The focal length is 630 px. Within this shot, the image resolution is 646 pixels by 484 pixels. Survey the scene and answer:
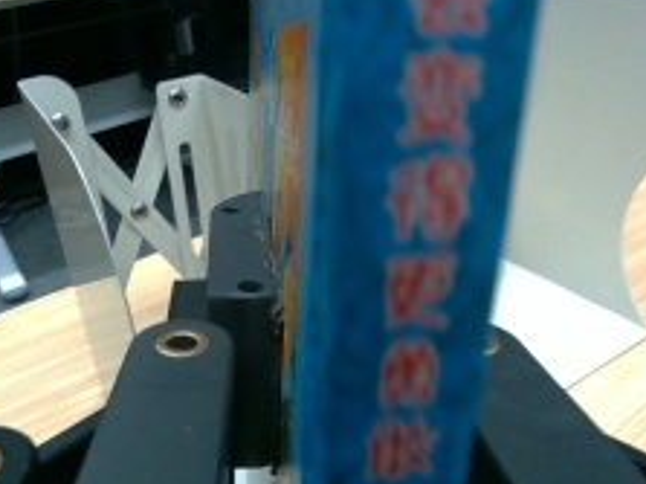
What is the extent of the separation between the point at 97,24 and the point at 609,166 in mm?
2095

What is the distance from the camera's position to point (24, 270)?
177.2 cm

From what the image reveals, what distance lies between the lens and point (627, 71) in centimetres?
32.7

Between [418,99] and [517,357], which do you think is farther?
[517,357]

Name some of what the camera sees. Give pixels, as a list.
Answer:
- book (389, 250)
- dividers (82, 152)

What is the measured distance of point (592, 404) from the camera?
321mm

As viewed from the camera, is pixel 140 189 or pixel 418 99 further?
pixel 140 189

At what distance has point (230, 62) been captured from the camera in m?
2.034

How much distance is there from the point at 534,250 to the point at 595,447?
0.361 metres

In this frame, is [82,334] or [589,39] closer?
[589,39]

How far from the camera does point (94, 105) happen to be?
1929 mm

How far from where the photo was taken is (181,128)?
0.309 meters

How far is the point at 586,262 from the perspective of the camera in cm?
38.3

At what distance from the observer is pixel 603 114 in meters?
0.345

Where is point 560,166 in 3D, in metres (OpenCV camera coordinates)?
(0.133, -0.042, 0.376)

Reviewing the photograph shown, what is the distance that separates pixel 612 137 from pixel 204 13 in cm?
168.2

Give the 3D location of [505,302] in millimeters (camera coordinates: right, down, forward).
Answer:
(108, 37, 391)

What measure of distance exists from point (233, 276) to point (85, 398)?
0.280 metres
